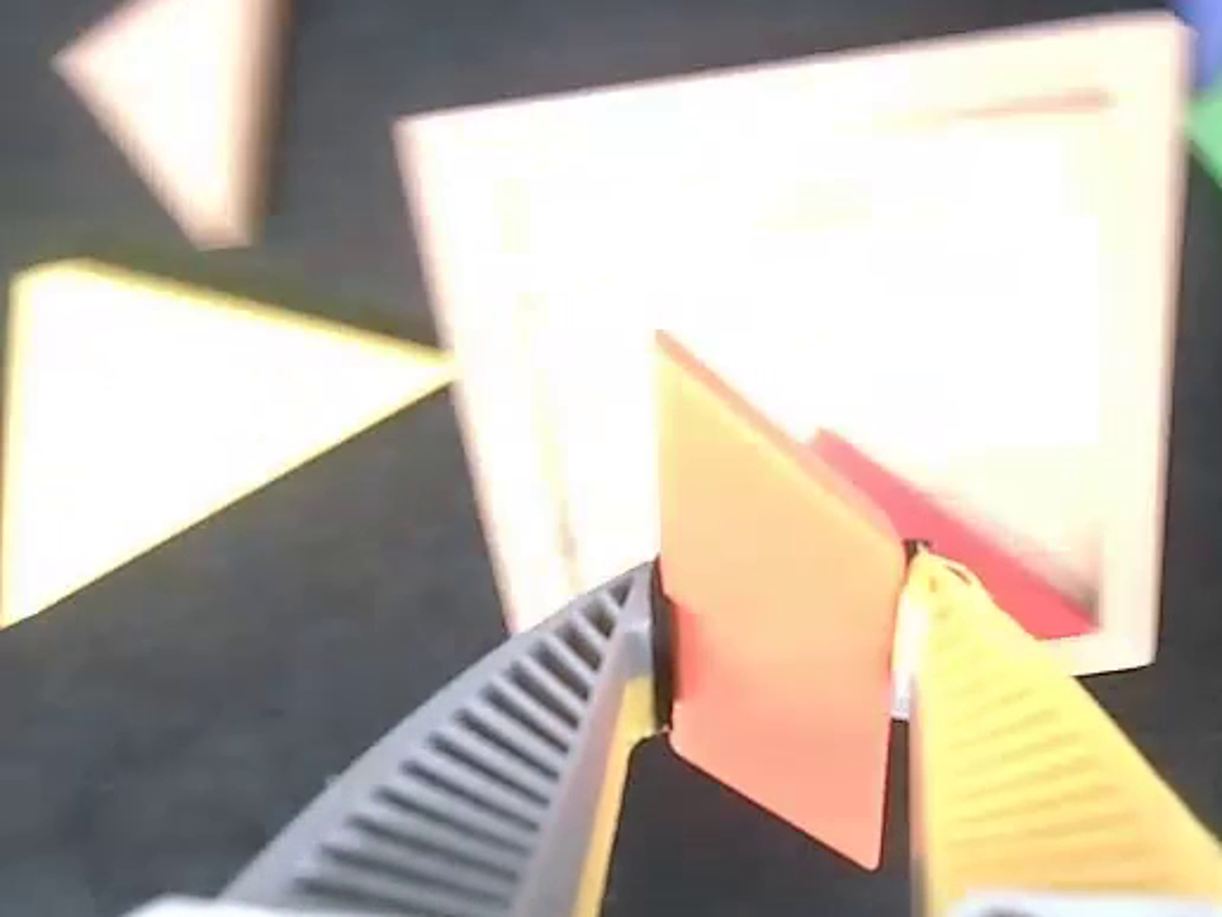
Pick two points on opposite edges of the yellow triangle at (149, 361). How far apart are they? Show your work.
True size ≈ 4.5 cm
Edges: (95, 263), (229, 503)
Apparent size = sqrt((229 - 95)^2 + (503 - 263)^2) = 275 px
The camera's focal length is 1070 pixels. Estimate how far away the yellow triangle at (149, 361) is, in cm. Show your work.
Distance = focal length * true size / apparent size = 1070 * 4.5 / 275 = 17.5 cm
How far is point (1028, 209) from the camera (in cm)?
17.2
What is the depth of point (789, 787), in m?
0.133
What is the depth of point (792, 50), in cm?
16.5
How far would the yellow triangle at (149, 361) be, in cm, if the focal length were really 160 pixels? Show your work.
Distance = focal length * true size / apparent size = 160 * 4.5 / 275 = 2.6 cm
